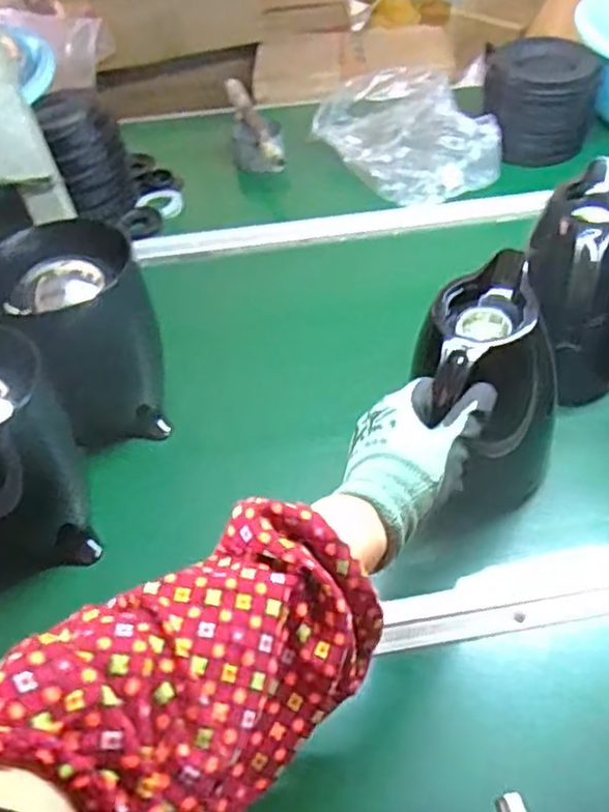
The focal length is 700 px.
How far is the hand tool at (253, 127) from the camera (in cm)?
101.2
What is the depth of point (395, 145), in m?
0.976
